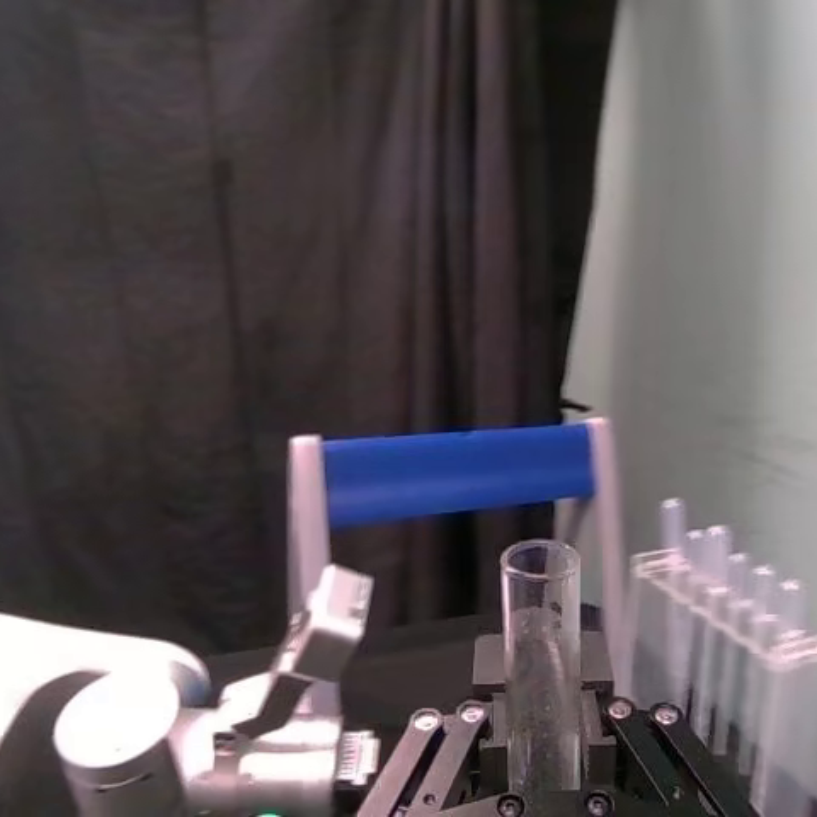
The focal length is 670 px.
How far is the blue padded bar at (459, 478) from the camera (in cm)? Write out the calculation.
True size ~ 7.0 cm
Endpoints: (455, 432), (462, 510)
Size in pixels = sqrt((462 - 455)**2 + (510 - 432)**2) = 78 px
Depth = focal length * true size / size in pixels = 670 * 7.0 / 78 = 60.1 cm
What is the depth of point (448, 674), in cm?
71.5
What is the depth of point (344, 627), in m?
0.32
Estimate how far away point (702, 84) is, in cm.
106.6
